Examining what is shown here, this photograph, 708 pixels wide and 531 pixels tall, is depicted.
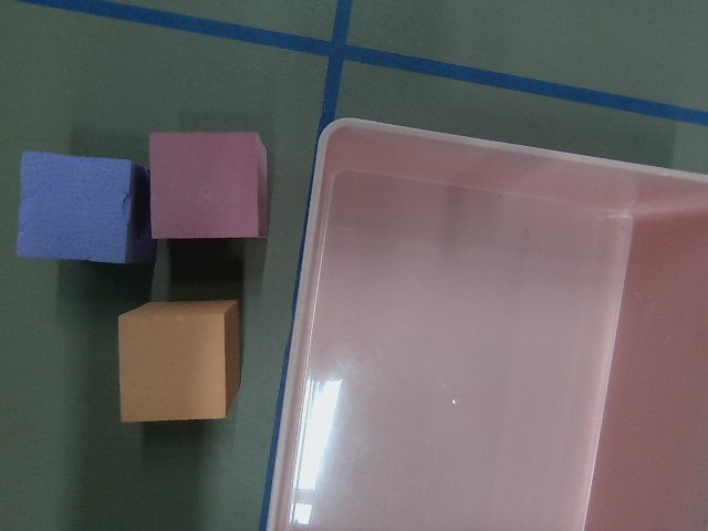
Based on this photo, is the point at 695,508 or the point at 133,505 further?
the point at 133,505

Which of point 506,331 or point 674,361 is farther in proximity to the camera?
point 506,331

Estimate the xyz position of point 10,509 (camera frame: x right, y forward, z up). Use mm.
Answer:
(-235, 347, -168)

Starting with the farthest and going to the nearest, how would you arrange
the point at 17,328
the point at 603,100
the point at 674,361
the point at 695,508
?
the point at 603,100, the point at 17,328, the point at 674,361, the point at 695,508

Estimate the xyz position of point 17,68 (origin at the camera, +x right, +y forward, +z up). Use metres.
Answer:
(-0.220, 0.332, 0.128)

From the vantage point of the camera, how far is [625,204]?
35.0 centimetres

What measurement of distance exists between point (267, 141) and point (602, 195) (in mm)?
226

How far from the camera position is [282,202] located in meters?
0.351

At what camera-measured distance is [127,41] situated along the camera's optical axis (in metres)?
0.336

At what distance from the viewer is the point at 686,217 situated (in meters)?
0.326

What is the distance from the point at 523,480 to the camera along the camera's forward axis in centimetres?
37.4

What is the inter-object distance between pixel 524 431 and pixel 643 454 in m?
0.076

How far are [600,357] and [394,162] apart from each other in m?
0.212

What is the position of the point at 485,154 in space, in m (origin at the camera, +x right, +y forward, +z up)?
(0.069, 0.268, 0.057)

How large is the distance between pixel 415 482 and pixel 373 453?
0.126ft

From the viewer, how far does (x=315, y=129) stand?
0.350 metres

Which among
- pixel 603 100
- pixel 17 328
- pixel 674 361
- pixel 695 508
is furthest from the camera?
pixel 603 100

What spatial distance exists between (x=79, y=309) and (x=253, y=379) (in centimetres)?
12.7

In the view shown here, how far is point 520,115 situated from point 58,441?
0.392 metres

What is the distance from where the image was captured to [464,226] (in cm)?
36.0

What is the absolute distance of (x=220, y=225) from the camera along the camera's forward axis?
0.958 ft

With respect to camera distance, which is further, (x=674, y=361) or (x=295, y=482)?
(x=295, y=482)

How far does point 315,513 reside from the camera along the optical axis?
0.364 meters
